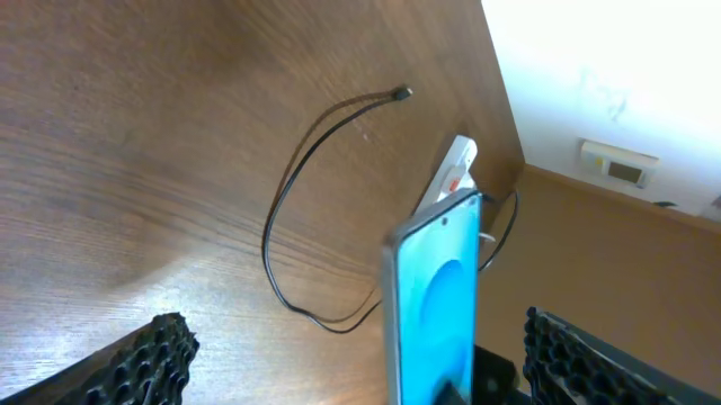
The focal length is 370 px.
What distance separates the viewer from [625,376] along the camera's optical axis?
0.063m

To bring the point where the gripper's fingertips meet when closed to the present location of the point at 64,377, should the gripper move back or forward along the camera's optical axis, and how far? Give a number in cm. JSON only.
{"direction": "back", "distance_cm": 3.4}

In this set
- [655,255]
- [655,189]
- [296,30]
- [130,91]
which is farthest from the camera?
[655,255]

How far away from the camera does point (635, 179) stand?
0.693 m

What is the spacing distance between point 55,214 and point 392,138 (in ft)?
1.129

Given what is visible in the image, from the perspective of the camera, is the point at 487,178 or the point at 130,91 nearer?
the point at 130,91

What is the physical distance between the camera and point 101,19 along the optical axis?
20.6cm

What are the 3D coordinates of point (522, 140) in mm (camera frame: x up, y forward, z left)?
(144, 837, -369)

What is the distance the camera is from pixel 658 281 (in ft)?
2.496

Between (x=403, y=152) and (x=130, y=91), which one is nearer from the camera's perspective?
(x=130, y=91)

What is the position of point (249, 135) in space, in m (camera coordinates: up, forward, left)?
(0.057, 0.308, 0.094)

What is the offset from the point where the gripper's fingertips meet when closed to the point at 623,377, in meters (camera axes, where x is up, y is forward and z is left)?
(0.003, -0.032, -0.047)

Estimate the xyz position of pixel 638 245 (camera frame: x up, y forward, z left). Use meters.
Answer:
(-0.095, 0.797, -0.609)

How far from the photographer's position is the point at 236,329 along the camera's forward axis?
38.6 centimetres

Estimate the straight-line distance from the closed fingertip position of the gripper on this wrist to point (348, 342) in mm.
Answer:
540

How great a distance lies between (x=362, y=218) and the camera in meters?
0.484

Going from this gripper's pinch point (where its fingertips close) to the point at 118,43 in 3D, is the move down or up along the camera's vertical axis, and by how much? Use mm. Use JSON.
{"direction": "up", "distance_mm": 129}

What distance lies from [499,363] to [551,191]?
2.498ft

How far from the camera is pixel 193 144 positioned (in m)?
0.275

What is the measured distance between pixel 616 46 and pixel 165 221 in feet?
1.758

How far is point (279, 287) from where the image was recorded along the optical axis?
41.3cm

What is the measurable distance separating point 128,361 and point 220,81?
0.791 feet

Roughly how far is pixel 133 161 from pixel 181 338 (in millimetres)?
198

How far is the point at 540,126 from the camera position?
736 mm

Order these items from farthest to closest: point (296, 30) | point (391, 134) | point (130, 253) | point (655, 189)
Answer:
point (655, 189) → point (391, 134) → point (296, 30) → point (130, 253)

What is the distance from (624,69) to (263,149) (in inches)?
18.72

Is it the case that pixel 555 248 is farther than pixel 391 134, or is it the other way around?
pixel 555 248
